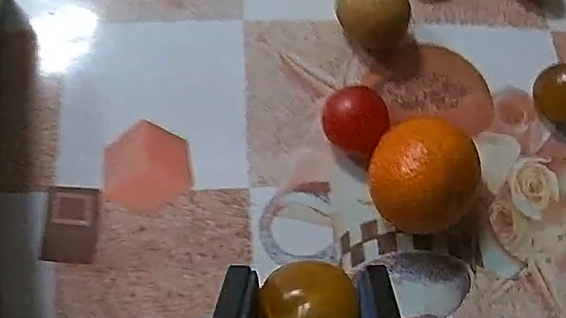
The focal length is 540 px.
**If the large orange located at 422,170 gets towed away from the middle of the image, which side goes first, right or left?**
right

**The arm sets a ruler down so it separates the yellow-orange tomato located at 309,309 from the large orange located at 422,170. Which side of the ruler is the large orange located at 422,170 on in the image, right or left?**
right

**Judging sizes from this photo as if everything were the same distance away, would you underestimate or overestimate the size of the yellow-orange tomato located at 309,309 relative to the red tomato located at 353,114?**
overestimate

